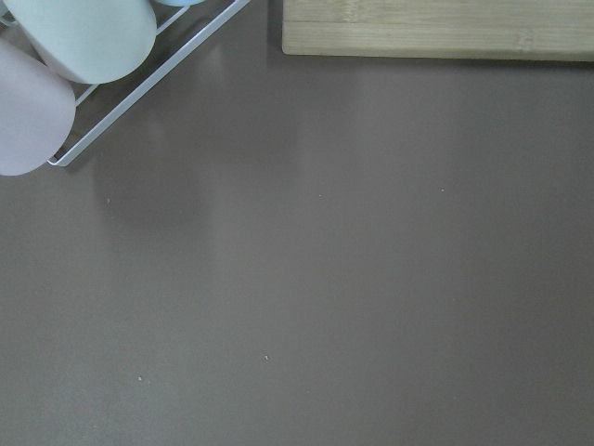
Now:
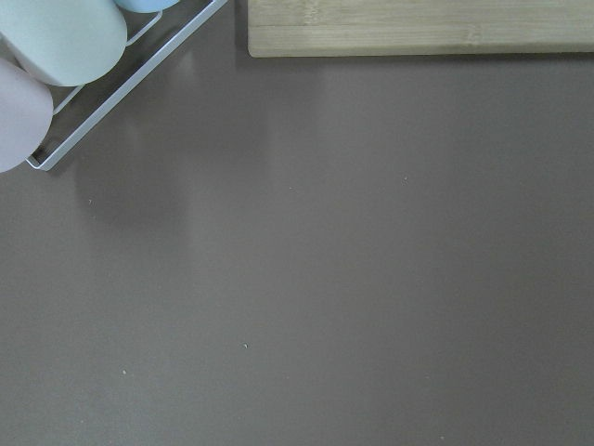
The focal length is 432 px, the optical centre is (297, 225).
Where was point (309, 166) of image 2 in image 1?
[340, 173]
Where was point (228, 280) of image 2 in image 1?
[251, 289]
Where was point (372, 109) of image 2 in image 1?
[411, 115]
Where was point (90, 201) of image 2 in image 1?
[109, 200]
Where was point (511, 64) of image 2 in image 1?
[562, 73]
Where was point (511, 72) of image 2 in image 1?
[562, 82]
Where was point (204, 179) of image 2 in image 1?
[229, 183]
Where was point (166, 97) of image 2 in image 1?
[192, 93]
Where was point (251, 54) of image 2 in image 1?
[285, 51]
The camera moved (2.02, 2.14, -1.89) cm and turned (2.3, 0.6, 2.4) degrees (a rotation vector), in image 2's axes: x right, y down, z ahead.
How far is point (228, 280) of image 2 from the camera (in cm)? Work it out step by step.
In image 1: (251, 289)
Lens distortion: small
With the camera's turn undone = (251, 289) rotated by (-2.3, -0.6, -2.4) degrees = (249, 309)
Parallax in y = 309 - 280 = 29 px
Pixels from centre = 309 - 225 = 84 px
Depth = (focal length * move down - pixels from centre * move ahead) / parallax = (432 * 2.14 - 84 * (-1.89)) / 29 = (924.48 - (-158.76)) / 29 = 1083.24 / 29 = 37.4 cm
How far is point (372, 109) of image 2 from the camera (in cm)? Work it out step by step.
In image 1: (411, 115)
Lens distortion: small
With the camera's turn undone = (411, 115) rotated by (-2.3, -0.6, -2.4) degrees = (401, 129)
Parallax in x = 401 - 372 = 29 px
Pixels from centre = 401 - 297 = 104 px
Depth = (focal length * move right - pixels from centre * move ahead) / parallax = (432 * 2.02 - 104 * (-1.89)) / 29 = (872.64 - (-196.56)) / 29 = 1069.2 / 29 = 36.9 cm
